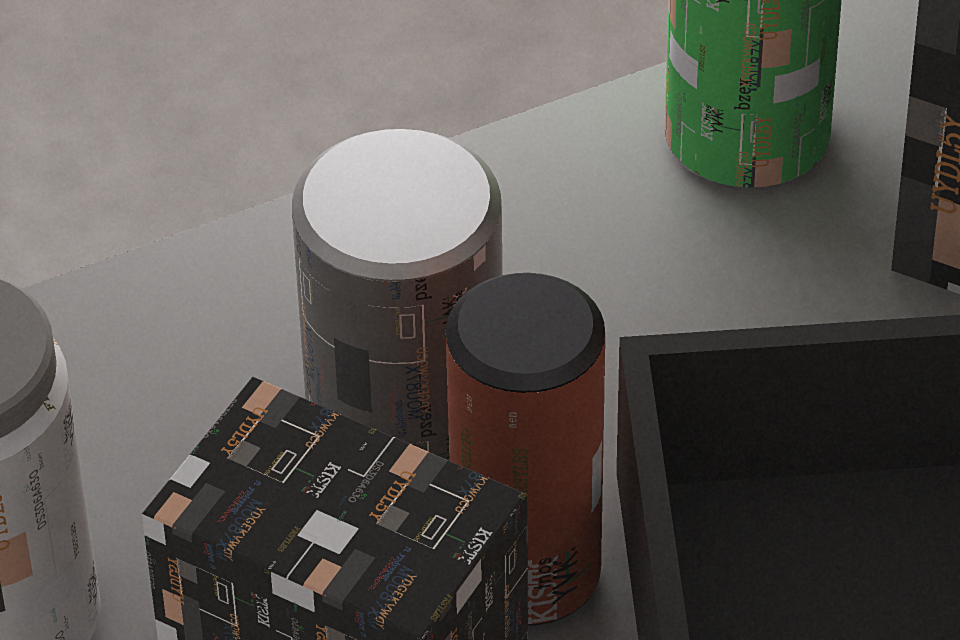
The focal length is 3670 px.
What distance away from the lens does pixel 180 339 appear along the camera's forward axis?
1.394 meters

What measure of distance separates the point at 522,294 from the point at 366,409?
119 millimetres

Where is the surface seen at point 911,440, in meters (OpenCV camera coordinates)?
(0.157, 0.044, 1.330)

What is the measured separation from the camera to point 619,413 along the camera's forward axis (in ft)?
4.308

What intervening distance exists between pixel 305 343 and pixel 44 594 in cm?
14.5

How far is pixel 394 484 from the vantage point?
1.116 meters

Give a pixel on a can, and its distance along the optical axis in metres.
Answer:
[535,421], 1.213 metres

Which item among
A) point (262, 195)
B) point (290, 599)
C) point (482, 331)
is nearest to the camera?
point (290, 599)

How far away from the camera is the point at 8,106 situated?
2.803 m

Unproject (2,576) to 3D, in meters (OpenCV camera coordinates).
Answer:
(-0.160, 0.086, 1.229)

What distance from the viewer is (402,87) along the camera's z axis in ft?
9.225

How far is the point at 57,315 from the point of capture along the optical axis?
140.3cm

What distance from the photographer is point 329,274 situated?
127.8cm

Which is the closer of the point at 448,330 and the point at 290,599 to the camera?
the point at 290,599

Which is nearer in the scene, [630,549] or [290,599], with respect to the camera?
[290,599]

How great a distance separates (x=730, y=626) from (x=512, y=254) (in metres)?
0.199

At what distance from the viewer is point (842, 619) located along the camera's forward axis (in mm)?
1296

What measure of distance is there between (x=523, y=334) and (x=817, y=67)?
9.59 inches
